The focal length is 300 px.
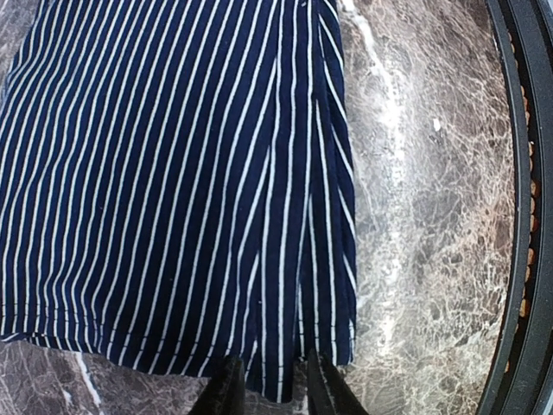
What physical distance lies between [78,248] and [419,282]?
14.1 cm

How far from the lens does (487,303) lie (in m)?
0.10

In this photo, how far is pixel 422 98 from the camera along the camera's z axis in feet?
0.34

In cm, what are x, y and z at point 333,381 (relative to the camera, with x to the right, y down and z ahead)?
(1.7, 4.6, 6.9)

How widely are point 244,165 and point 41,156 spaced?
3.88 inches

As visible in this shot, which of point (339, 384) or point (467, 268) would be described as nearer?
point (339, 384)

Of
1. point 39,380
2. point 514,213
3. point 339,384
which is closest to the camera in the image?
point 339,384

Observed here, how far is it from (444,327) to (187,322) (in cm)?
10.5

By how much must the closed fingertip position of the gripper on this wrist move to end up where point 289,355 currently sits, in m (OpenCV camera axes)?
(0.005, 0.001, 0.010)

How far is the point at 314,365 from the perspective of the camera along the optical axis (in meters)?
0.08

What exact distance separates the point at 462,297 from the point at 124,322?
141mm

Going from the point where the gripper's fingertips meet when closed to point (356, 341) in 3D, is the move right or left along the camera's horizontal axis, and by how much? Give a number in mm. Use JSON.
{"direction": "right", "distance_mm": 32}

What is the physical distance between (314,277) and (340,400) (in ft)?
0.16

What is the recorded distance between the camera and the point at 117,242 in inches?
4.25

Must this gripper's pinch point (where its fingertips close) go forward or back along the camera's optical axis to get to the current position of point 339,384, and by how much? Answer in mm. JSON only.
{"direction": "back", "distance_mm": 24}

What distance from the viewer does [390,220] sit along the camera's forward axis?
104 mm

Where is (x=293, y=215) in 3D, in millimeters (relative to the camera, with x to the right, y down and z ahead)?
(8, 2, 103)

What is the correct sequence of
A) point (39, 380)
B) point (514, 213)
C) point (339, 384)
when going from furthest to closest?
1. point (39, 380)
2. point (514, 213)
3. point (339, 384)

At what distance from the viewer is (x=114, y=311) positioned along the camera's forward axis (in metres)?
0.11

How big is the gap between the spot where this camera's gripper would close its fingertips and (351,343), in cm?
3.0

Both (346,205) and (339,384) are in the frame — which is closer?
(339,384)

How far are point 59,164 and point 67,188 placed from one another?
13mm

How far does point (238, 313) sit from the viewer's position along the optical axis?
106 mm

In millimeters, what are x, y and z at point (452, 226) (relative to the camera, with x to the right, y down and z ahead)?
(72, 7, 102)

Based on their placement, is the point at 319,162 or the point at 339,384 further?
the point at 319,162

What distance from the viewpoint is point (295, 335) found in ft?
0.34

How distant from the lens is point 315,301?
0.338ft
